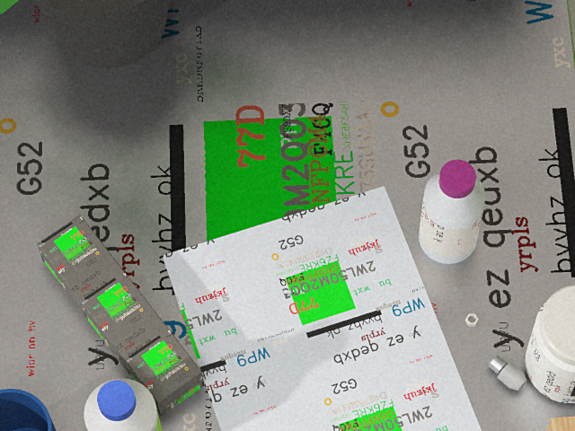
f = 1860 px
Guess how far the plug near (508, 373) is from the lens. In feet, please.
5.2 feet

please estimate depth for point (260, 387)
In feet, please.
5.3 feet

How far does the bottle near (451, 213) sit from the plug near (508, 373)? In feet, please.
0.5 feet

